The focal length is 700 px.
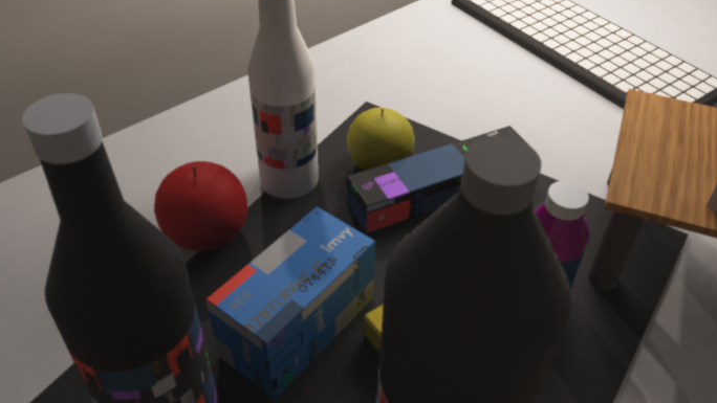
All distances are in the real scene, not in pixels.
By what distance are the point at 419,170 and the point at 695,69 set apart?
41.5cm

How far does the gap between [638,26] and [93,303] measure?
0.84m

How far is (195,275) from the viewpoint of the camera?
2.071 ft

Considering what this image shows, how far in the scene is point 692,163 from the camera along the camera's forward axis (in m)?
0.59

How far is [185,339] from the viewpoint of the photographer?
16.11 inches

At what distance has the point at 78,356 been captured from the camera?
390 mm

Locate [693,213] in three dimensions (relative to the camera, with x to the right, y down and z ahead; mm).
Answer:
(262, 9, 548)

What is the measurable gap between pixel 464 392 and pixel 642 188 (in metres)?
0.32

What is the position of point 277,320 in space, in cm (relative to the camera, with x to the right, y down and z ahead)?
(-5.8, 8.6, 50.6)

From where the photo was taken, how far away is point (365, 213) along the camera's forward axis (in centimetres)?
65.5

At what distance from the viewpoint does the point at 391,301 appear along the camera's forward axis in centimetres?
32.3

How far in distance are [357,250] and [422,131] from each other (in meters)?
0.27

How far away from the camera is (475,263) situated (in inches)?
11.44

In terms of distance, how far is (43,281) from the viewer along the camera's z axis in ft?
2.06

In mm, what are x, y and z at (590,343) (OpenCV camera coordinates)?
(193, 119, 586)

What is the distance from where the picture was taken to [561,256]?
547mm
